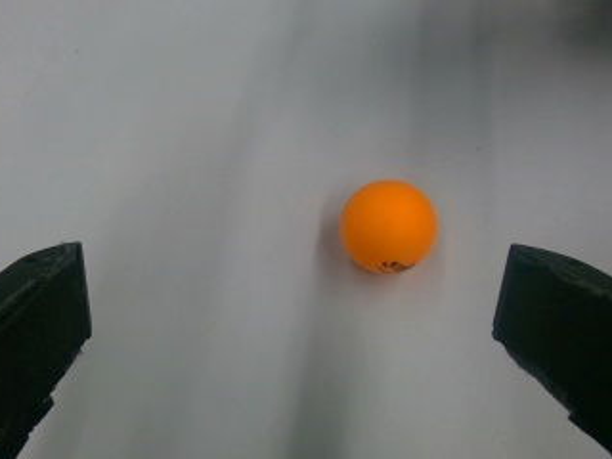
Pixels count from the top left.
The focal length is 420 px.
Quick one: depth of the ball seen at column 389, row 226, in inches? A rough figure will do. Approx. 6 in
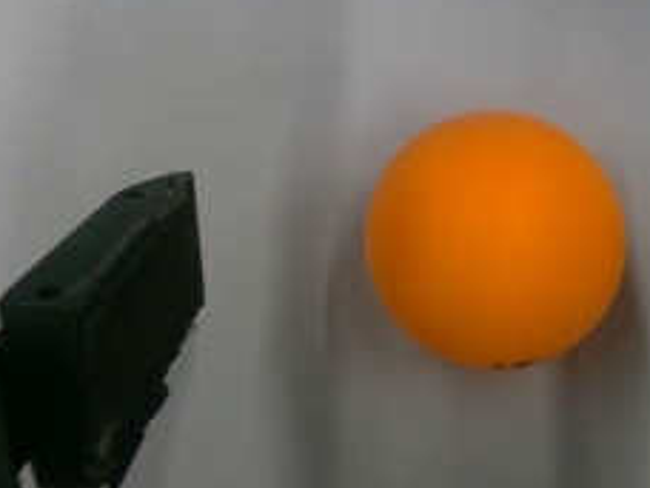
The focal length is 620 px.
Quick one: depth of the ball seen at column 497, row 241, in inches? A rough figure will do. Approx. 3 in
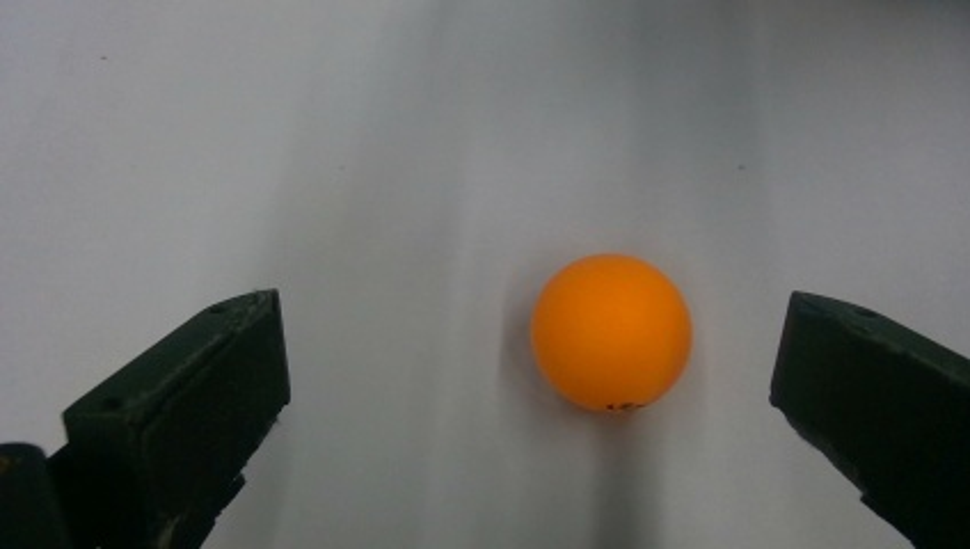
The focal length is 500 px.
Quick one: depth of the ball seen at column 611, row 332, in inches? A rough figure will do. Approx. 4 in
